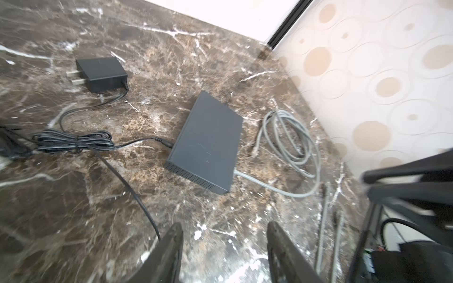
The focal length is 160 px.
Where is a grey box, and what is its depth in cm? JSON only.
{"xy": [202, 157], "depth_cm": 24.0}
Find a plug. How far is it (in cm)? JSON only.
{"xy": [101, 73], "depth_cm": 21.4}
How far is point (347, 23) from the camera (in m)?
0.57
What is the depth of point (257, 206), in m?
0.29
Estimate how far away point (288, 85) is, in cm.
62.9
